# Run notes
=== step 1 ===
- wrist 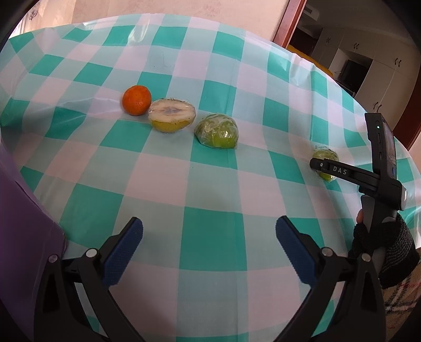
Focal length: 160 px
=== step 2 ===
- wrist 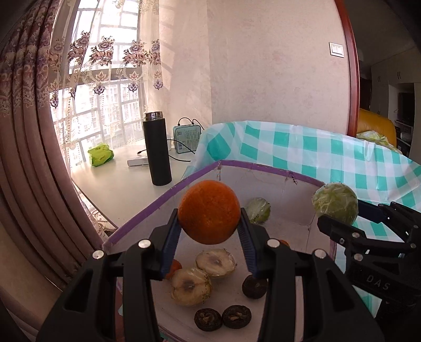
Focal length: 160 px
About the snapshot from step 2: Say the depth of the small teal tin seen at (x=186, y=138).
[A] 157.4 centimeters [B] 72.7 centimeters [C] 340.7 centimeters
[B]
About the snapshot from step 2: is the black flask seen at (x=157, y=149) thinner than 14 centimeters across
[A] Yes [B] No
[A]
